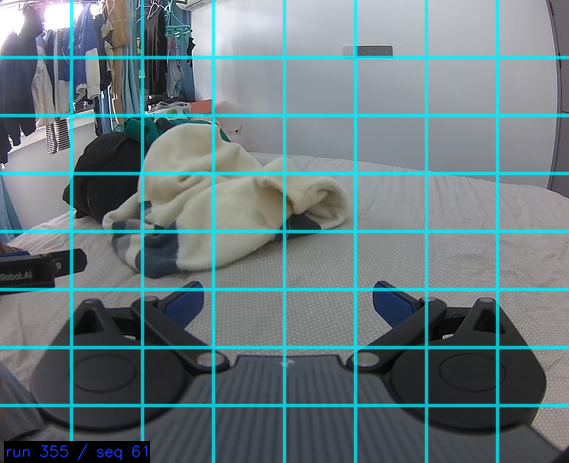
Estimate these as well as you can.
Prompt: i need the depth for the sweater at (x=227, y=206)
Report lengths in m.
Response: 0.444 m

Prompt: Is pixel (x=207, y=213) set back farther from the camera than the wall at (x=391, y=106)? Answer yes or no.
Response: no

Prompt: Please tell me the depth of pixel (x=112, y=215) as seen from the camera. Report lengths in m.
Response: 0.476 m

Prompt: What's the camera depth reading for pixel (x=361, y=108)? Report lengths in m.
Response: 1.568 m

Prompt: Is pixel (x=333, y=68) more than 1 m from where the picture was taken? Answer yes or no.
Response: yes

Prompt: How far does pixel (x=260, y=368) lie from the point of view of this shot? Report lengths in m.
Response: 0.054 m

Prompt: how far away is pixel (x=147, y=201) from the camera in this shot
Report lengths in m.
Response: 0.510 m

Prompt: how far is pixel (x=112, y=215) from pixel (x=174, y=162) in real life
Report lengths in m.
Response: 0.185 m

